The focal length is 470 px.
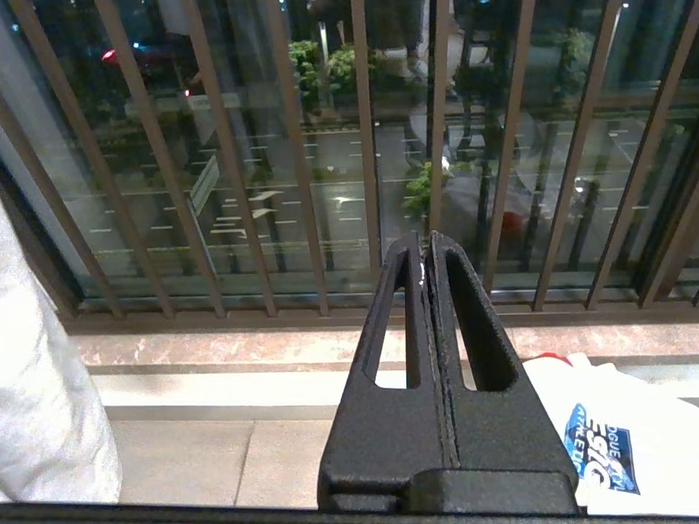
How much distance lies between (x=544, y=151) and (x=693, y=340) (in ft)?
2.06

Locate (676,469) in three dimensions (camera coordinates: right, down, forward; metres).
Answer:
(0.563, 0.359, 0.782)

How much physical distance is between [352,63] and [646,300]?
85.7 centimetres

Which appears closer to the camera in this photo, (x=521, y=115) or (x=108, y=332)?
(x=521, y=115)

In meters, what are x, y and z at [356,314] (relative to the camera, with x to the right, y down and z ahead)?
(0.015, 0.124, 1.153)

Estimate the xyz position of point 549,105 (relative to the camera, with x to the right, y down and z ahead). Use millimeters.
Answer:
(349, -274, 817)

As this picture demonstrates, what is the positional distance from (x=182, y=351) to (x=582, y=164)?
0.99 metres

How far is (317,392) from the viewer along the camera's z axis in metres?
1.26

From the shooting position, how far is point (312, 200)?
0.97 metres

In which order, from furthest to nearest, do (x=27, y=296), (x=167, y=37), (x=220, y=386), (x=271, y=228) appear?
1. (x=220, y=386)
2. (x=271, y=228)
3. (x=167, y=37)
4. (x=27, y=296)

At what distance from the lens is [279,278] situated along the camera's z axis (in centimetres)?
114.0

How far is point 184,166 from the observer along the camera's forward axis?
0.94 meters

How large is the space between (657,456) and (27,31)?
4.192 ft

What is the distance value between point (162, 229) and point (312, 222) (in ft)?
1.10

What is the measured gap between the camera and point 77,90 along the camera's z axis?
0.86 metres

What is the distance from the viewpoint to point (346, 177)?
935mm

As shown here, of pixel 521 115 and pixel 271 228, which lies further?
pixel 271 228

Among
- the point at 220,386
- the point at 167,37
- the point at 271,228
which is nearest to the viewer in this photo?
the point at 167,37

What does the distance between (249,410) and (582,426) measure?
848mm

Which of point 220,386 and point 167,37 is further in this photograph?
point 220,386

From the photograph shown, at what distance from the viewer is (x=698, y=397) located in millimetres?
1186

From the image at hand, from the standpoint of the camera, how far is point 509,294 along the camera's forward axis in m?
1.14

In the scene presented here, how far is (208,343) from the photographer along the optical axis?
1200 millimetres
